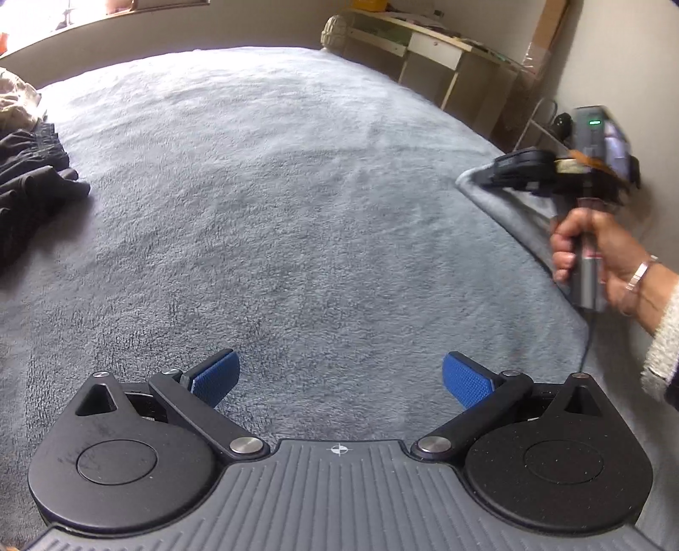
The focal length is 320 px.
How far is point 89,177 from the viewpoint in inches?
9.80

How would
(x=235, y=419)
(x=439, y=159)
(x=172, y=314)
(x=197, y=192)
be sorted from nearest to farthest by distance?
(x=235, y=419) < (x=172, y=314) < (x=197, y=192) < (x=439, y=159)

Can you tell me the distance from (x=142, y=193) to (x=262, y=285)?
157 millimetres

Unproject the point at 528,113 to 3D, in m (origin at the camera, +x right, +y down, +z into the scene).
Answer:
(0.825, -0.733, 1.078)

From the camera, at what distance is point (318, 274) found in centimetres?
23.6

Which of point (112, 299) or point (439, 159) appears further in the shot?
point (439, 159)

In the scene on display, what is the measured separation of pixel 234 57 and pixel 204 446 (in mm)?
819

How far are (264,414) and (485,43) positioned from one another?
1.738 metres

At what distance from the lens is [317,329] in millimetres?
207

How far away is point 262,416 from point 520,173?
0.298 m

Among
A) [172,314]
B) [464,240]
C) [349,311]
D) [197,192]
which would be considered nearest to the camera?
[172,314]

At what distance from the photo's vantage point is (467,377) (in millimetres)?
115

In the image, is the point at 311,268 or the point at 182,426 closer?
the point at 182,426

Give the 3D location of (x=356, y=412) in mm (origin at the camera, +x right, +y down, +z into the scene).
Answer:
(9, 78, 176)

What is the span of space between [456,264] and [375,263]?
3.10 inches

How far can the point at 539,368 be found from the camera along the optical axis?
0.221 m

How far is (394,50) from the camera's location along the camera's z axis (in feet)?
3.721

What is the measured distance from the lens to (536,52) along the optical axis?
92.9 cm

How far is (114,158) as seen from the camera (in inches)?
10.81

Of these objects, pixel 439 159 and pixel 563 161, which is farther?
pixel 439 159

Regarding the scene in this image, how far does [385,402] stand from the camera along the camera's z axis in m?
0.183

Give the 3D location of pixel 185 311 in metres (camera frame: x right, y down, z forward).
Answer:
(-0.102, 0.021, 0.191)

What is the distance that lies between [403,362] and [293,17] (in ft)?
5.435
